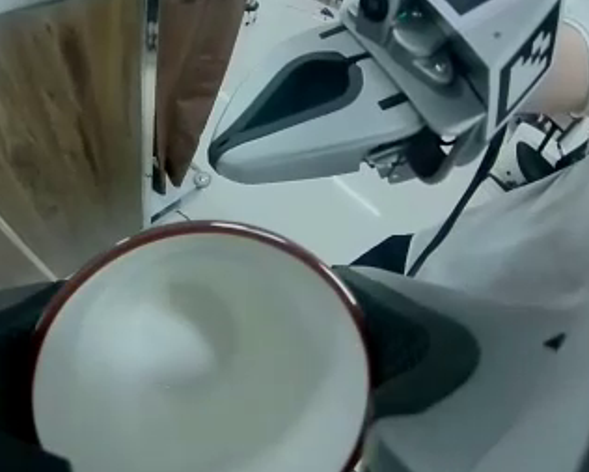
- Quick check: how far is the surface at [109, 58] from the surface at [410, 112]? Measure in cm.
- ~43.2 cm.
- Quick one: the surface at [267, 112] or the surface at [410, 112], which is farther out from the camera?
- The surface at [267, 112].
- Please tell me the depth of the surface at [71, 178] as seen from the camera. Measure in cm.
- ~43.2 cm.
